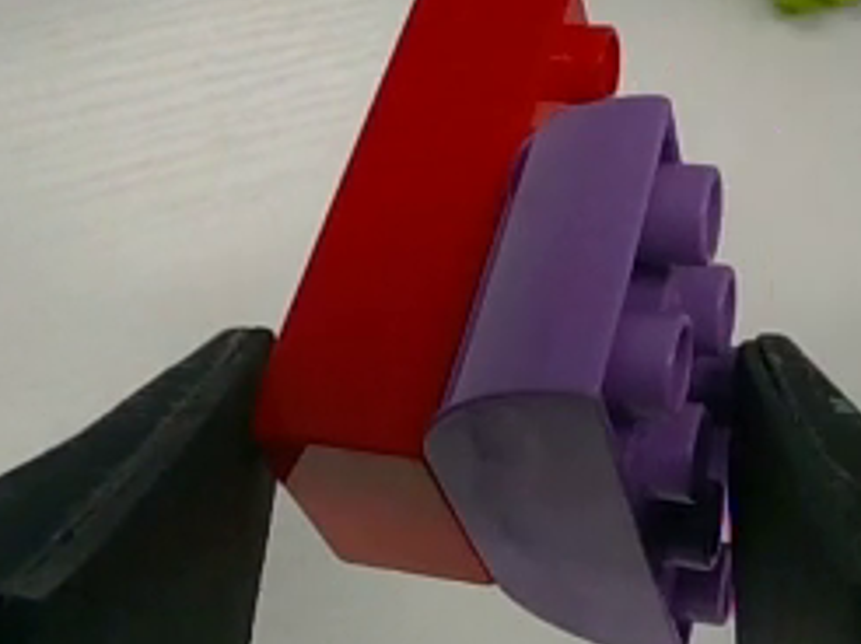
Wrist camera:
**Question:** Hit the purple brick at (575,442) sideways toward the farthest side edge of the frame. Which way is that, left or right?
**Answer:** Left.

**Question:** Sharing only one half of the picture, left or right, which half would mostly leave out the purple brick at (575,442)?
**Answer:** Left.

